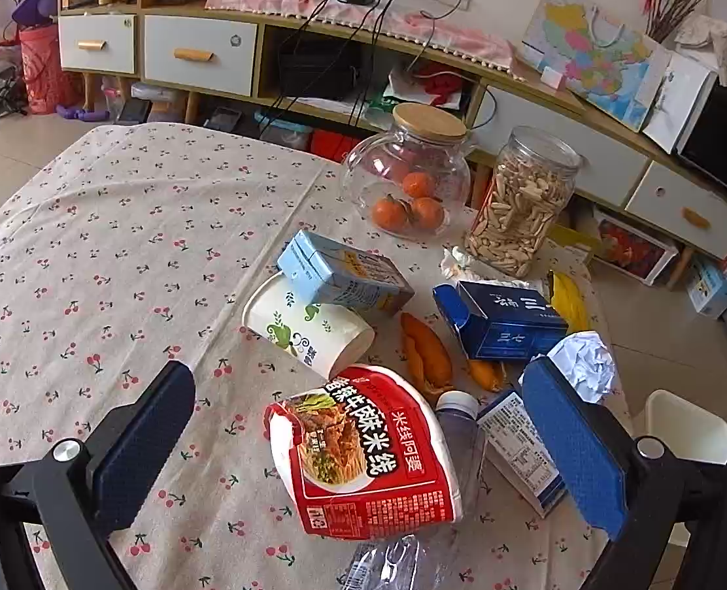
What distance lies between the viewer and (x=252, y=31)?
2.626 feet

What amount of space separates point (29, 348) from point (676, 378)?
1.356 meters

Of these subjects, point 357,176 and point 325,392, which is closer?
point 325,392

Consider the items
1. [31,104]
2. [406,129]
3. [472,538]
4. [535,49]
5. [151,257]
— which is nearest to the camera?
[472,538]

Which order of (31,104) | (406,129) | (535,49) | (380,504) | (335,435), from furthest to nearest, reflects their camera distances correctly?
(31,104) > (535,49) > (406,129) > (335,435) > (380,504)

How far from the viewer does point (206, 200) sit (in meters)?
0.428

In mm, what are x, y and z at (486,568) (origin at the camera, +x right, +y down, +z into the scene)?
(89, 203, 236)

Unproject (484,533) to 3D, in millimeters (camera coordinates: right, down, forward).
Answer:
(91, 183, 257)

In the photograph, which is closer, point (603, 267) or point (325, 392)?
point (325, 392)

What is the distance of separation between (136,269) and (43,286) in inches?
3.98

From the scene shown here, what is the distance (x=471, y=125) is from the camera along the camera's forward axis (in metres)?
0.879

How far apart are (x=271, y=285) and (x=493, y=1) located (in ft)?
3.524

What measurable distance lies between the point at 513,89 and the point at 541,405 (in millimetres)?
915

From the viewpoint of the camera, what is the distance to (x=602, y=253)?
1077mm

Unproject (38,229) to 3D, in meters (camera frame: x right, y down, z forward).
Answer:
(-0.360, -0.062, 0.334)

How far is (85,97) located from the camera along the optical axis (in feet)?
3.536

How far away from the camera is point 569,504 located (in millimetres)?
281

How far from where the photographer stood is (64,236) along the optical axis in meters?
0.340

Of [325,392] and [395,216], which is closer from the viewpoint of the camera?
[325,392]

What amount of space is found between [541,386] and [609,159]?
39.68 inches

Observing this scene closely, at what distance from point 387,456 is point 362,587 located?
87mm

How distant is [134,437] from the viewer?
7.4 cm

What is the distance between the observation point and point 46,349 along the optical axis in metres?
0.259
